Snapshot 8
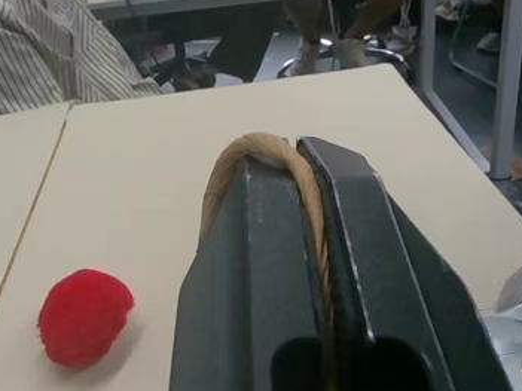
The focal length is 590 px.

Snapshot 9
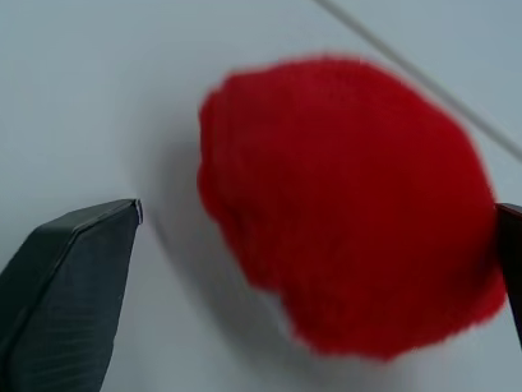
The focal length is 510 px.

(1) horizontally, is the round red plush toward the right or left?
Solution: right
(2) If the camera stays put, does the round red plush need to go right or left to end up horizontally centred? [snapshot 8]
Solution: right
